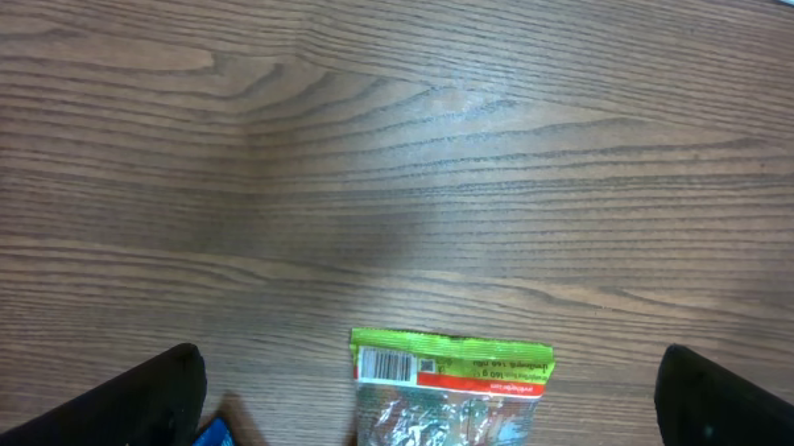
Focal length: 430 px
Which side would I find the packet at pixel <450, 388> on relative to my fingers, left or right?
right

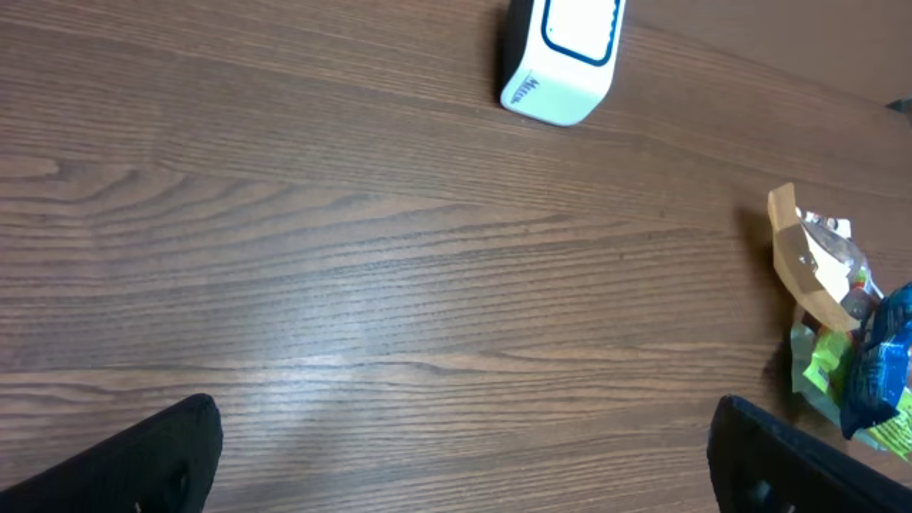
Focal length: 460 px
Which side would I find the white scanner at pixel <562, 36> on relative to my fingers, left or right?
right

